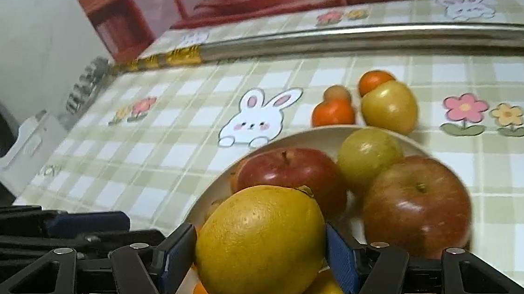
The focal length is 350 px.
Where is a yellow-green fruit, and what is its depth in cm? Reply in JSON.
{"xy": [261, 245], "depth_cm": 11.6}
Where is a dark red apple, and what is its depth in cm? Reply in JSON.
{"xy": [416, 203], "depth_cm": 15.7}
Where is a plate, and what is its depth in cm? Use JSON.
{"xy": [326, 138], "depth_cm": 27.1}
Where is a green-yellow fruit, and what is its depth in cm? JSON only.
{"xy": [367, 151], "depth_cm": 21.7}
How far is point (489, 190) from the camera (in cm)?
20.5
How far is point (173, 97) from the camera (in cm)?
47.0
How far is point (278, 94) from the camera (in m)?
0.381
